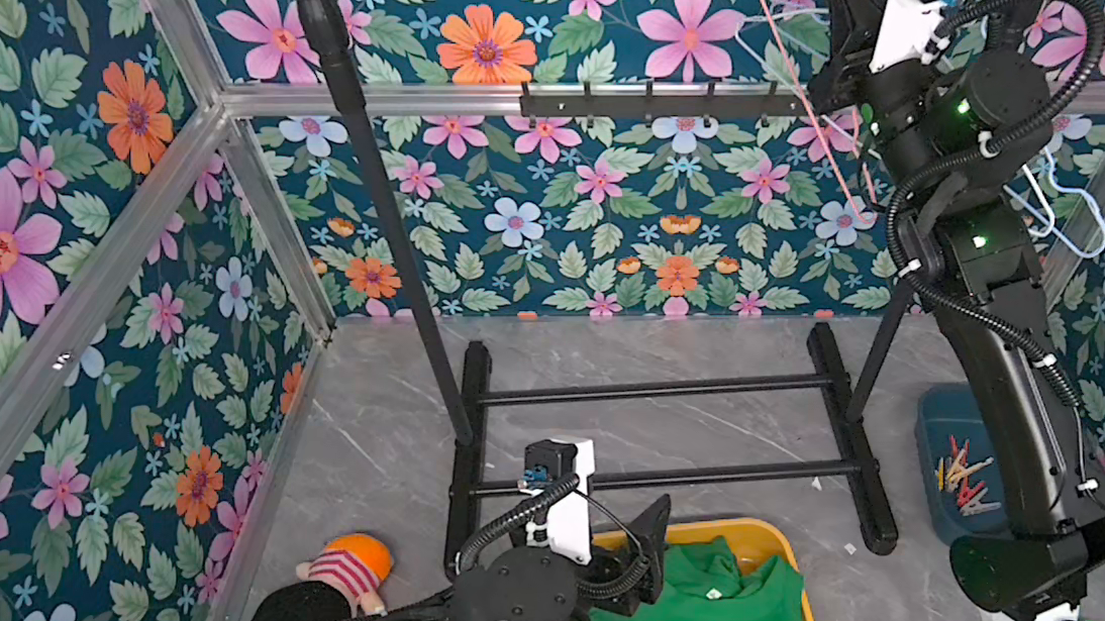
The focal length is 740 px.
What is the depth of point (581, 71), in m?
0.934
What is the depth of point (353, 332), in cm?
123.0
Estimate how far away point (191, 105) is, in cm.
92.7
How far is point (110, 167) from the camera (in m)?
0.790
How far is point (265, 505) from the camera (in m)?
1.068
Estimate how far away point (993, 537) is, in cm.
58.5
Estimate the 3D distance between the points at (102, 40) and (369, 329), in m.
0.549
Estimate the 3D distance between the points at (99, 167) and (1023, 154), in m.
0.871
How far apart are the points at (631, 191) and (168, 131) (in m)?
0.590
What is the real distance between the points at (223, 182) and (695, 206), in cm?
65.1
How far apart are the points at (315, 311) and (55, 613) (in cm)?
60.8
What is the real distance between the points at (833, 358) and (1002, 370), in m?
0.623
